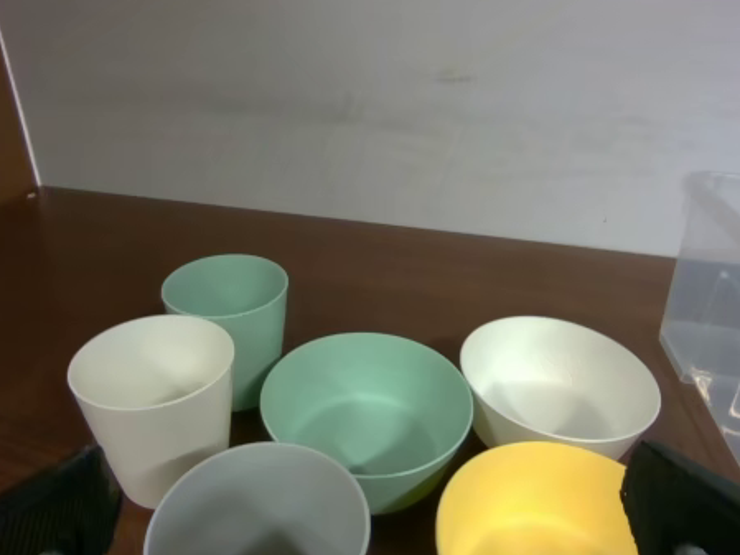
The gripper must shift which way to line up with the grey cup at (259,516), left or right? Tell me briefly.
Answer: Going by the photo, left.
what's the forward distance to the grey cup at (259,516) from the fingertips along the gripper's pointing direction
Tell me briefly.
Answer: Still 3.5 in.
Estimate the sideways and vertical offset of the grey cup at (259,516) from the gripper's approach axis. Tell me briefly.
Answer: Move the gripper 1.9 in left and 4.6 in down.
